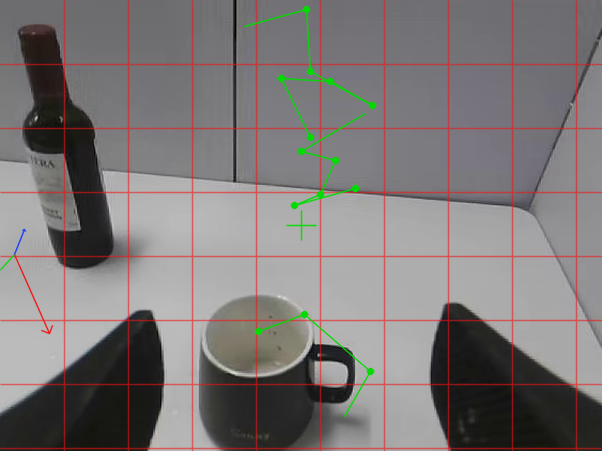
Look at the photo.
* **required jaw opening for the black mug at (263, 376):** 105 millimeters
